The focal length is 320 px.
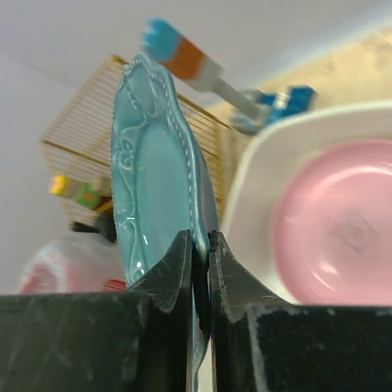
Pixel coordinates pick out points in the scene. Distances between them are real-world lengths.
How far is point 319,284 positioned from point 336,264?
0.031 metres

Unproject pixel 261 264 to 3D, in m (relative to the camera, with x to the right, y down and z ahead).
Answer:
(0.087, 0.090, 0.422)

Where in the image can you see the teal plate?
(154, 180)

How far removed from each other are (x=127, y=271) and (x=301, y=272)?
224 mm

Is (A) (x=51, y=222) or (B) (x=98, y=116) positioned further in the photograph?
(B) (x=98, y=116)

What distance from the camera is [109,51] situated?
1.963 feet

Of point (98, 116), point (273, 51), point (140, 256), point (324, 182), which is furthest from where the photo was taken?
point (98, 116)

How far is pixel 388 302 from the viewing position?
1.29 inches

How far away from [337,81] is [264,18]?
0.143 metres

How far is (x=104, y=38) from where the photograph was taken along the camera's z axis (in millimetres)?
568

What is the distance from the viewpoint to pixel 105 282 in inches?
14.87

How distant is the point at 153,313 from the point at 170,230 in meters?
0.182

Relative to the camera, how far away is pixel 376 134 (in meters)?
0.330

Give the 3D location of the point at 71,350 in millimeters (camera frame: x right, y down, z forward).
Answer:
(-12, 15, 31)

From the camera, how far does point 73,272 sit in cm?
35.8

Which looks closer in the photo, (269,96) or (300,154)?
(300,154)

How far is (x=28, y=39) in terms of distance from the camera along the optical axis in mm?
600

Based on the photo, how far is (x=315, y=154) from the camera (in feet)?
1.292
